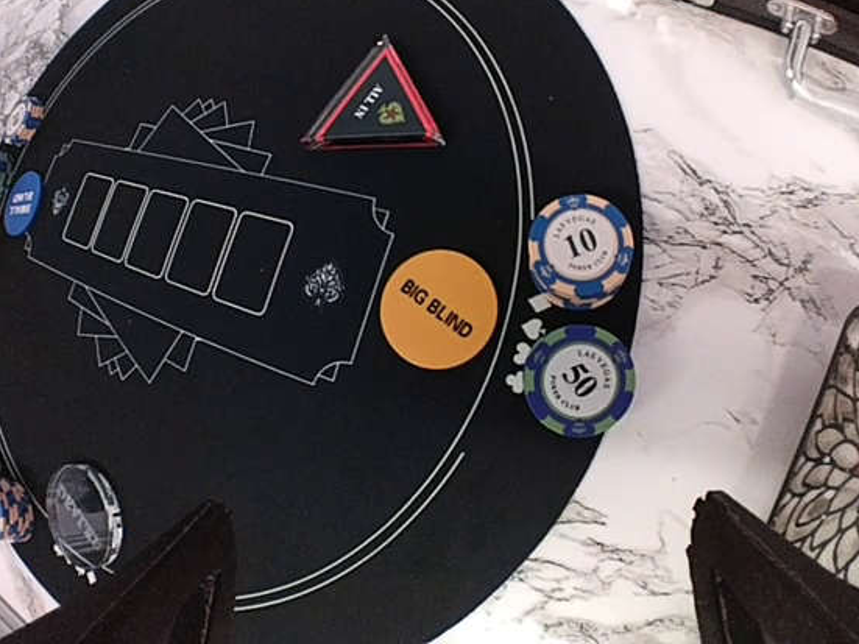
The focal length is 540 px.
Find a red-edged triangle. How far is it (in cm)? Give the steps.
Position in the image: (376, 109)
Edges: (311, 147), (416, 89)
Size in the image = sqrt((416 - 311)**2 + (147 - 89)**2) = 120 px
Actual size ~ 5.8 cm
Depth = focal length * actual size / size in the image = 540 * 5.8 / 120 = 26.1 cm
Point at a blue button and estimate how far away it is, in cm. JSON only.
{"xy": [24, 203], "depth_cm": 29.4}
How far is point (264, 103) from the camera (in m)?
0.267
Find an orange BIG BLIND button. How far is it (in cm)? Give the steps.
Position in the image: (438, 297)
Edges: (438, 250), (438, 368)
Size in the image = 368 - 250 = 118 px
Actual size ~ 4.9 cm
Depth = focal length * actual size / size in the image = 540 * 4.9 / 118 = 22.4 cm
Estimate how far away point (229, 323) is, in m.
0.239
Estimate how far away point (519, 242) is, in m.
0.221
